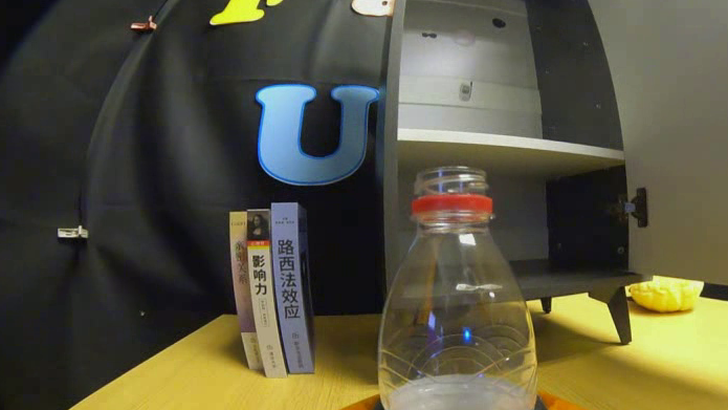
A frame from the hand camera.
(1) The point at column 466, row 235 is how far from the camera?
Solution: The camera is separated from the point at column 466, row 235 by 4.2 inches.
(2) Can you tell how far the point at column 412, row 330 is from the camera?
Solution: The point at column 412, row 330 sits 3.8 inches from the camera.
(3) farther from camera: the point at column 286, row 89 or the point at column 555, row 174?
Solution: Measured from the camera, the farther of the point at column 286, row 89 and the point at column 555, row 174 is the point at column 286, row 89.
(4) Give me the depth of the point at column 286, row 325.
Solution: In this image, the depth of the point at column 286, row 325 is roughly 16.2 inches.
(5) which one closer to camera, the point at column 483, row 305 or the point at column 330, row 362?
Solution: Looking at the point at column 483, row 305 and the point at column 330, row 362, what sits nearer the lens is the point at column 483, row 305.
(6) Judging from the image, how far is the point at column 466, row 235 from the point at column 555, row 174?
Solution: The distance separating the point at column 466, row 235 and the point at column 555, row 174 is roughly 20.1 inches.
